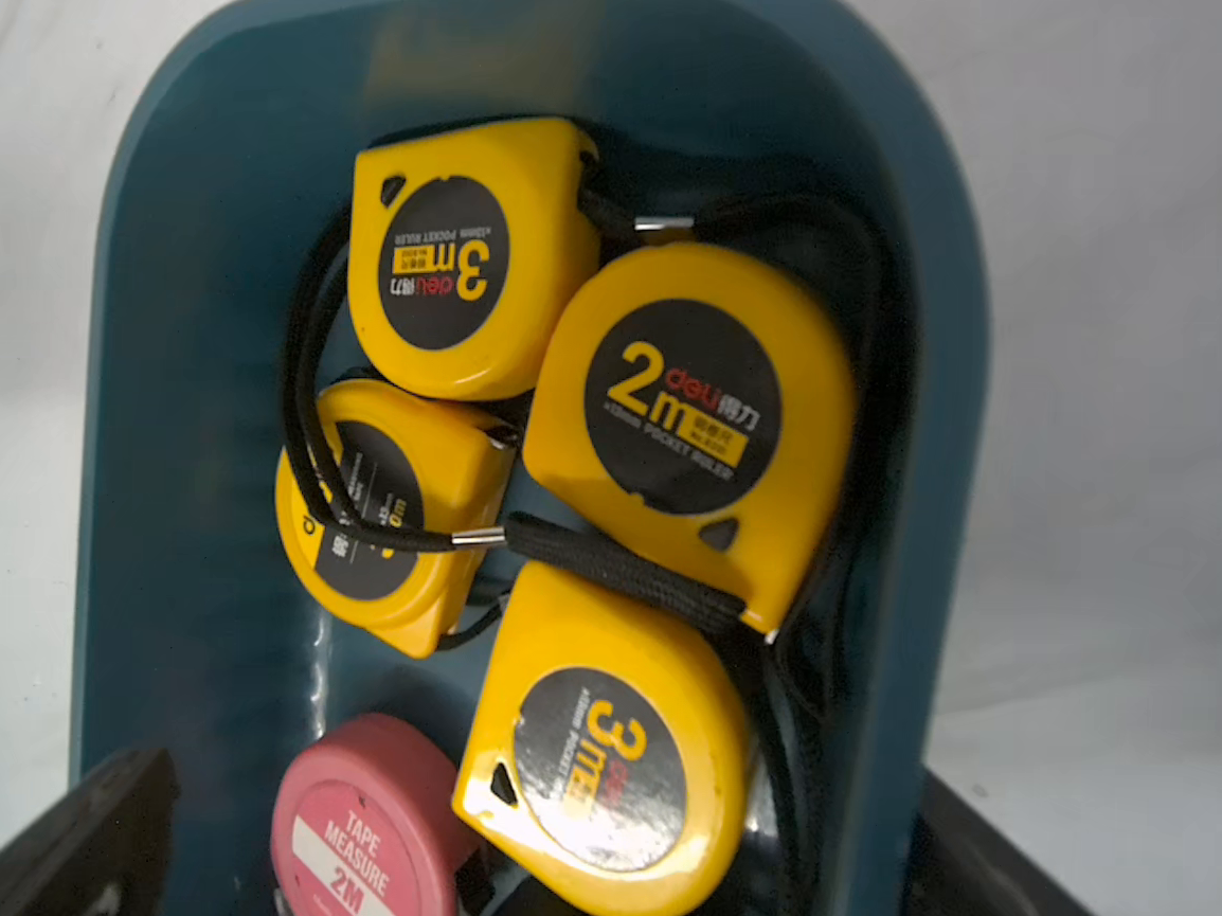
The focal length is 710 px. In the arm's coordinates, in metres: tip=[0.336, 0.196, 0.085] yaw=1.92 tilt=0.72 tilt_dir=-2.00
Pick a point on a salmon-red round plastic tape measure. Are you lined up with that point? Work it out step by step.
Salmon-red round plastic tape measure: pixel (373, 844)
Spot straight below the gripper: (606, 709)
Error right in the image ≈ -0.061 m
Error up in the image ≈ -0.044 m
Image right, in the arm's axes = (cos(yaw), sin(yaw)) = (cos(1.92), sin(1.92)) = (-0.342, 0.940)
Image up, in the arm's axes = (-sin(yaw), cos(yaw)) = (-0.940, -0.342)
Move = error right × image right + error up × image up = -0.061 × (-0.342, 0.940) + (-0.044) × (-0.940, -0.342) = (0.062, -0.042) m
Target = tip + move = (0.336, 0.196) + (0.062, -0.042) = (0.398, 0.154) m
Distance to move = √(0.062² + (-0.042)²) = 0.075 m
Lined up (within 0.02 m)? 0.075 ≥ 0.02, so no
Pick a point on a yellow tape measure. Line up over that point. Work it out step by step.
Yellow tape measure: pixel (606, 756)
Spot straight below the gripper: (606, 709)
Error right in the image ≈ -0.001 m
Error up in the image ≈ -0.007 m
Image right, in the arm's axes = (cos(yaw), sin(yaw)) = (cos(1.92), sin(1.92)) = (-0.342, 0.940)
Image up, in the arm's axes = (-sin(yaw), cos(yaw)) = (-0.940, -0.342)
Move = error right × image right + error up × image up = -0.001 × (-0.342, 0.940) + (-0.007) × (-0.940, -0.342) = (0.007, 0.001) m
Target = tip + move = (0.336, 0.196) + (0.007, 0.001) = (0.343, 0.197) m
Distance to move = √(0.007² + 0.001²) = 0.007 m
Lined up before moving (within 0.02 m)? 0.007 < 0.02, so yes
